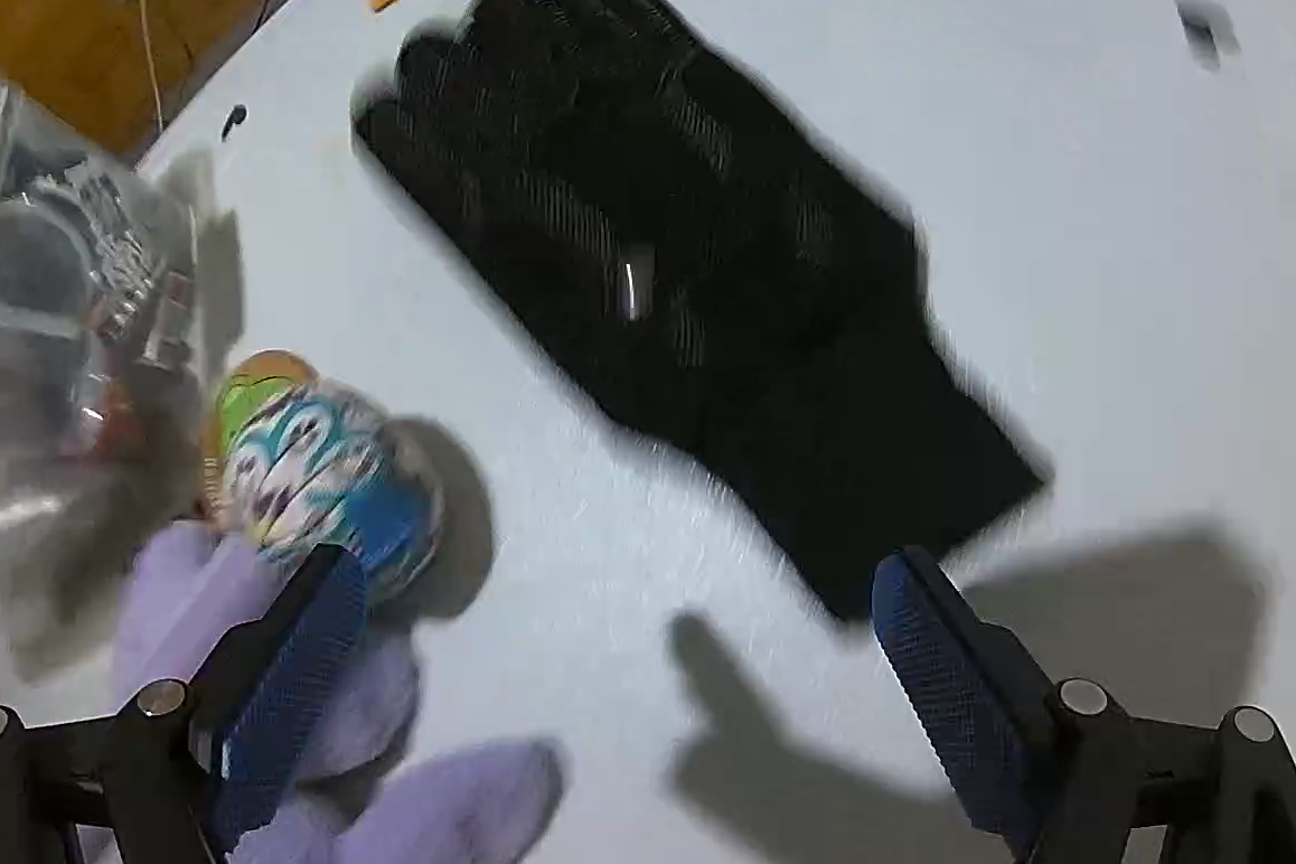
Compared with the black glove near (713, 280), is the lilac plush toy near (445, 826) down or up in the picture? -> down
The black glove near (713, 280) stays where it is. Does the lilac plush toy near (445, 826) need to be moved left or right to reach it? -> right
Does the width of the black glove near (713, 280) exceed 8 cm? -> yes
